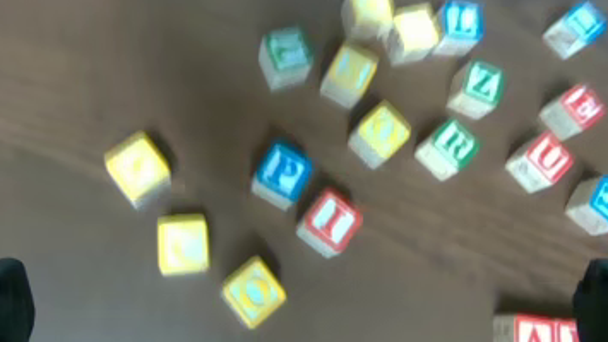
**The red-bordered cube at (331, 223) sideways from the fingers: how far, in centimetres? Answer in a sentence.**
Centering the tool tip on the red-bordered cube at (331, 223) calls for a sideways translation of 2.2 centimetres to the right.

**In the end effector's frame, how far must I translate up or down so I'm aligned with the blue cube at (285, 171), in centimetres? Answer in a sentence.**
The gripper's vertical error to the blue cube at (285, 171), expressed in its own frame, is 13.8 centimetres down.

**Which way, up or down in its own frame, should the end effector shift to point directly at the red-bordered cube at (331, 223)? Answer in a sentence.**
For pointing at the red-bordered cube at (331, 223), the required vertical shift in the gripper's own frame is down.

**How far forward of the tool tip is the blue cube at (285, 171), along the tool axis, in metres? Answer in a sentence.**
For the fingertips to be even with the blue cube at (285, 171), the arm must advance 0.243 metres.

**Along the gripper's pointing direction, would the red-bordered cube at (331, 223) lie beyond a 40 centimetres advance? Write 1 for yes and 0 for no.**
0

